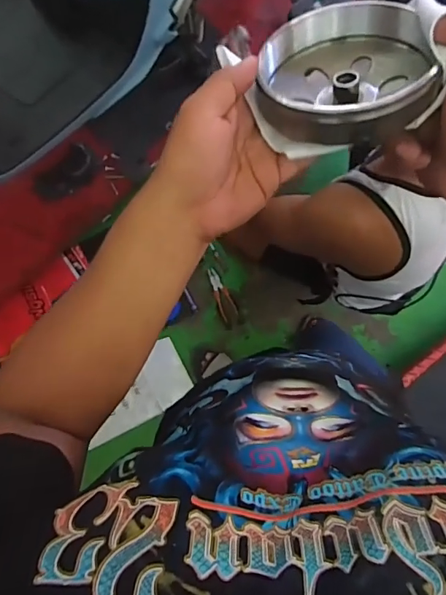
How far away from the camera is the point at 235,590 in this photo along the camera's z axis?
210mm

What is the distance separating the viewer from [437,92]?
319 millimetres

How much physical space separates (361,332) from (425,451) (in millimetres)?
1204

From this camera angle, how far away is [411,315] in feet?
4.732

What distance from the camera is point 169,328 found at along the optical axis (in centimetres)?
151.1

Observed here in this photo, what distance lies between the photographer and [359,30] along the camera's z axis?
0.346m

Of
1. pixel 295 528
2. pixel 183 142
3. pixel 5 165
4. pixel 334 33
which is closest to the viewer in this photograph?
pixel 295 528

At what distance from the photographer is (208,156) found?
312mm

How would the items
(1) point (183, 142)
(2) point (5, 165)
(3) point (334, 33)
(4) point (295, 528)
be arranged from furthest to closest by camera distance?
(2) point (5, 165), (3) point (334, 33), (1) point (183, 142), (4) point (295, 528)

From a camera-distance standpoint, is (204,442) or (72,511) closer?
(72,511)

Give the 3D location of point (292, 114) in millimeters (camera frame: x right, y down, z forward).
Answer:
(52, -138, 346)

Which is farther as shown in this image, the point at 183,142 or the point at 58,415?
the point at 58,415

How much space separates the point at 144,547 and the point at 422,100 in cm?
32.4

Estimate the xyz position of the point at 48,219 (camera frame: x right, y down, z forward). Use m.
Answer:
(-0.539, -0.242, 1.419)

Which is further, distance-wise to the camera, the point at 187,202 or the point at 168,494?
the point at 187,202

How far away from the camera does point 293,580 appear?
0.703 ft

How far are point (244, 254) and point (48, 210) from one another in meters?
0.679

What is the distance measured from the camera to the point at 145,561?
0.224m

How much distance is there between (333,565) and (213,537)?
0.060m

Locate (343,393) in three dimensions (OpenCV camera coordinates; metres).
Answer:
(0.102, 0.081, 0.389)

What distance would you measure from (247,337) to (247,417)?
3.618 ft

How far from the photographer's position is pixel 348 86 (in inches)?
13.70

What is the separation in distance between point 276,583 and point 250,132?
296mm
